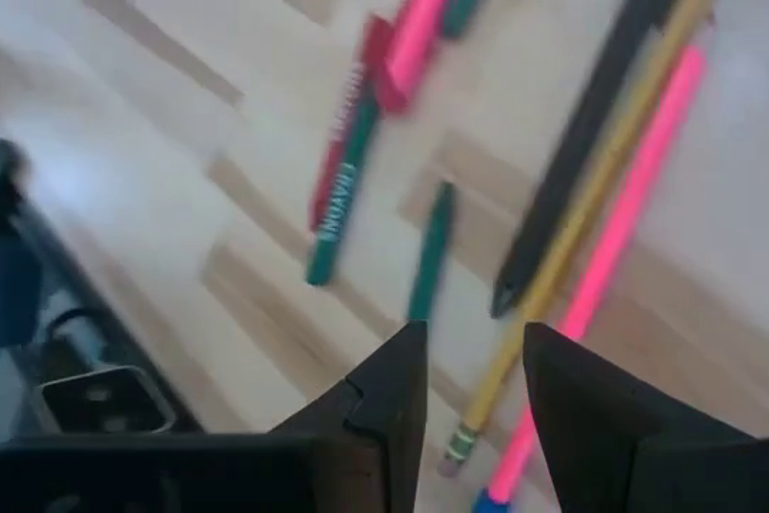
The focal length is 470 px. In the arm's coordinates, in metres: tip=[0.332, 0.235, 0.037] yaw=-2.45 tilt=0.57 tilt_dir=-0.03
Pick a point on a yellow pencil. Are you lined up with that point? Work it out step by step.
Yellow pencil: pixel (581, 234)
Where the gripper would land: (528, 319)
Error right in the picture ≈ 0.017 m
Error up in the picture ≈ 0.026 m
Picture right, in the arm's axes = (cos(yaw), sin(yaw)) = (cos(-2.45), sin(-2.45)) = (-0.770, -0.638)
Picture up, in the arm's axes = (-sin(yaw), cos(yaw)) = (0.638, -0.770)
Move = error right × picture right + error up × picture up = 0.017 × (-0.770, -0.638) + 0.026 × (0.638, -0.770) = (0.003, -0.031) m
New position = tip + move = (0.332, 0.235) + (0.003, -0.031) = (0.335, 0.204) m
Length of the move = √(0.003² + (-0.031)²) = 0.031 m
Lined up (within 0.02 m)? 0.031 ≥ 0.02, so no
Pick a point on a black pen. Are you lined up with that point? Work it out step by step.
Black pen: pixel (581, 150)
Where the gripper would land: (528, 319)
Error right in the picture ≈ 0.017 m
Error up in the picture ≈ 0.053 m
Picture right, in the arm's axes = (cos(yaw), sin(yaw)) = (cos(-2.45), sin(-2.45)) = (-0.770, -0.638)
Picture up, in the arm's axes = (-sin(yaw), cos(yaw)) = (0.638, -0.770)
Move = error right × picture right + error up × picture up = 0.017 × (-0.770, -0.638) + 0.053 × (0.638, -0.770) = (0.021, -0.052) m
New position = tip + move = (0.332, 0.235) + (0.021, -0.052) = (0.353, 0.183) m
Length of the move = √(0.021² + (-0.052)²) = 0.056 m
Lined up (within 0.02 m)? 0.056 ≥ 0.02, so no
